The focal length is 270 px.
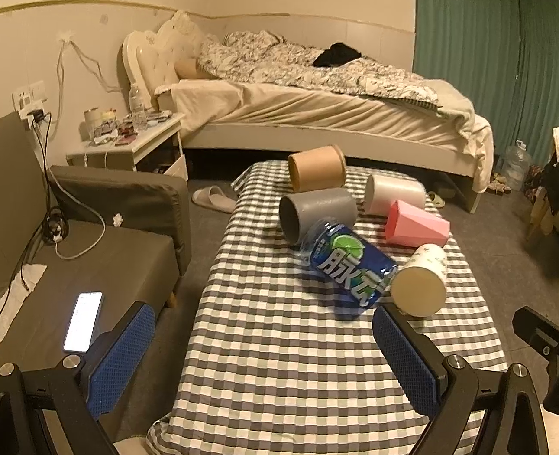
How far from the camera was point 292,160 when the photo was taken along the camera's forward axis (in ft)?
1.60

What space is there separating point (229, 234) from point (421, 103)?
1242 mm

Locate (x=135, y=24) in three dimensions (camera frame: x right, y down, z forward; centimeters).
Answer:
(-81.7, -119.5, 104.7)

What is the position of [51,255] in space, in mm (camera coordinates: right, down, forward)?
(-693, 85, 591)

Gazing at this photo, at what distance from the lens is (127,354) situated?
3.07 inches

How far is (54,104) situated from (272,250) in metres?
1.10

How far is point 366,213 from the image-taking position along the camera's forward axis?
45.0cm

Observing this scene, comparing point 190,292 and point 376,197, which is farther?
point 190,292

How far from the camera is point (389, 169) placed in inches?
59.63

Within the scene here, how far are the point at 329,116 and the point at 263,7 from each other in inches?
72.49

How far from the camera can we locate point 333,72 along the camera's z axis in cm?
125.7

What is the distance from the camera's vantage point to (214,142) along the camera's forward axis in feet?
4.43

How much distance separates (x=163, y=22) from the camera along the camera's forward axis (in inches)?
52.23

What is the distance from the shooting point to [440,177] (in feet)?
5.38

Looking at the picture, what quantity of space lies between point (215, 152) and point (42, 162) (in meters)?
1.14

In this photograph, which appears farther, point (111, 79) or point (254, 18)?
point (254, 18)

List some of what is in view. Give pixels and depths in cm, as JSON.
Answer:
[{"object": "bed", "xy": [316, 106], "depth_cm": 121.9}, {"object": "pink faceted cup", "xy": [416, 225], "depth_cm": 36.0}, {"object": "lit phone", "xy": [83, 321], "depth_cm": 44.6}, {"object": "brown paper cup", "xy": [316, 169], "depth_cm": 46.2}, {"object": "white cup", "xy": [394, 193], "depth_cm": 41.1}, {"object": "blue bottle", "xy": [351, 264], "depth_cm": 28.3}]

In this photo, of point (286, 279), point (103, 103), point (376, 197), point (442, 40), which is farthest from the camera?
point (442, 40)
